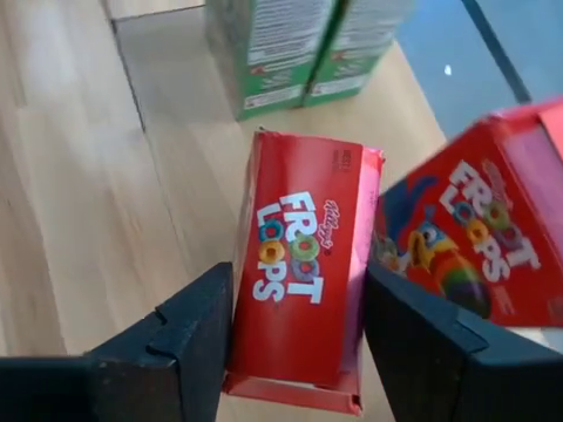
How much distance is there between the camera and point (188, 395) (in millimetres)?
65

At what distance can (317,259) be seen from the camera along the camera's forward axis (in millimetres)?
97

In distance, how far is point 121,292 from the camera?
0.34 metres

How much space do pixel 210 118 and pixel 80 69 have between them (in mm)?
242

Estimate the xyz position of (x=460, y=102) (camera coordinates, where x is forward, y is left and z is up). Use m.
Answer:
(1.575, -0.725, 0.441)

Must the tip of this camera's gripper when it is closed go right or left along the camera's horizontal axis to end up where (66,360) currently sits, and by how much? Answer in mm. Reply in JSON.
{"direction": "left", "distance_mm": 26}

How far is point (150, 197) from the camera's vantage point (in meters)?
0.37

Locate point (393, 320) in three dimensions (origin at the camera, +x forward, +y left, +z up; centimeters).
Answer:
(8.2, -2.4, -2.3)

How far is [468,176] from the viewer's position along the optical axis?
0.14m

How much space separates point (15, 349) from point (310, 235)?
33.3 centimetres

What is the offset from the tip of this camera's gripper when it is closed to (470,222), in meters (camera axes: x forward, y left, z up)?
(0.041, -0.068, 0.014)

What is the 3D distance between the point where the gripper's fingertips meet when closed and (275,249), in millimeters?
16

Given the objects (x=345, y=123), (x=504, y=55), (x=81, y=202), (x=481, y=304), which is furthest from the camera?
(x=504, y=55)

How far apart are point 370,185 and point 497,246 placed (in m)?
0.07

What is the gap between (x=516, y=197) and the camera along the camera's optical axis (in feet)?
0.42

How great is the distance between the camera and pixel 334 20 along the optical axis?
0.601ft

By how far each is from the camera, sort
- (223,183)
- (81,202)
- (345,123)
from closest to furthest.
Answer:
(223,183) < (345,123) < (81,202)

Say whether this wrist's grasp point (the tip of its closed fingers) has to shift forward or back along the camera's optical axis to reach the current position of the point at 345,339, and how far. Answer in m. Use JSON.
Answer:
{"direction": "back", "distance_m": 0.017}

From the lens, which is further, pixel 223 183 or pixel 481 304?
pixel 223 183

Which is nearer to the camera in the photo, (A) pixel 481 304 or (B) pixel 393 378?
(B) pixel 393 378

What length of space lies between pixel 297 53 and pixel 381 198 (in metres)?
0.09

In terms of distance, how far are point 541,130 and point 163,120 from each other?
19.6cm

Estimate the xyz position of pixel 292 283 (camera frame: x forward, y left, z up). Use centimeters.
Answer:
(9.6, -0.3, -1.8)

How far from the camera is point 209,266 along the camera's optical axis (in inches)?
8.54

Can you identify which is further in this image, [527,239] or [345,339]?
[527,239]

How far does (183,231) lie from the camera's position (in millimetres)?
220

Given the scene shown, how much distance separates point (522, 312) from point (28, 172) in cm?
39.8
